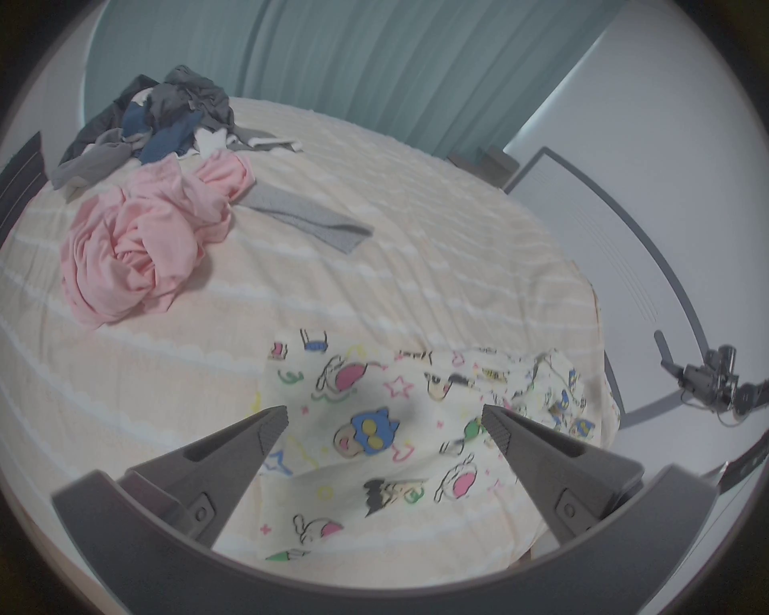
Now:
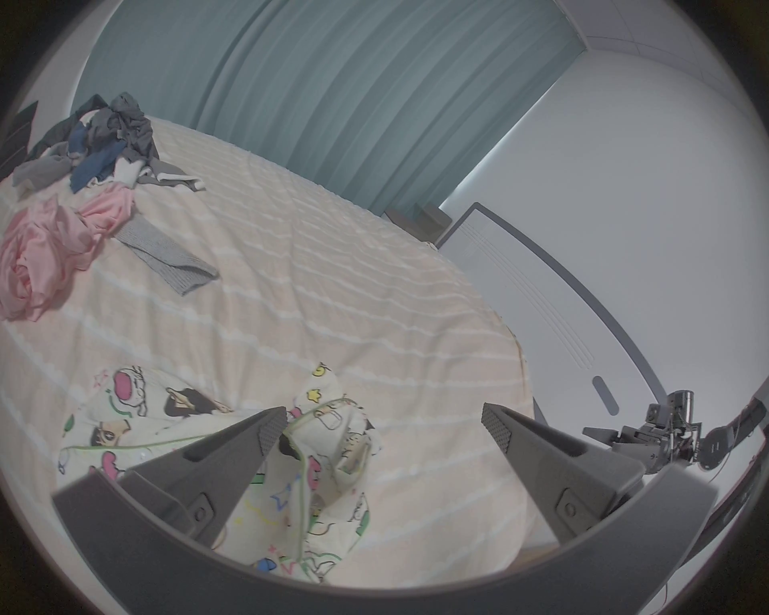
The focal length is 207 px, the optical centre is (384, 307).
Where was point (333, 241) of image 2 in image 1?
[431, 193]
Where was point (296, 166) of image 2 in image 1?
[355, 118]
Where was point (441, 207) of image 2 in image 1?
[505, 150]
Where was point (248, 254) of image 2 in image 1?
[382, 210]
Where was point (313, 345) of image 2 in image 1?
[463, 291]
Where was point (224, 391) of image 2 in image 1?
[425, 334]
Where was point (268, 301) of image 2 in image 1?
[420, 254]
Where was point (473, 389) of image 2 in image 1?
[564, 330]
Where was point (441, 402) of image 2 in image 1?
[546, 339]
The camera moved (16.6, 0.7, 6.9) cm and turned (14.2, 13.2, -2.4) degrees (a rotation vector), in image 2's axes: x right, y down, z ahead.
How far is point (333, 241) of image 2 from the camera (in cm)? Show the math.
Match in image 1: (431, 193)
Lens distortion: too large to triangulate
Estimated depth ≈ 60.2 cm
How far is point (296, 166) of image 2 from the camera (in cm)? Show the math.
Match in image 1: (355, 118)
Lens distortion: too large to triangulate
Estimated depth ≈ 107.7 cm
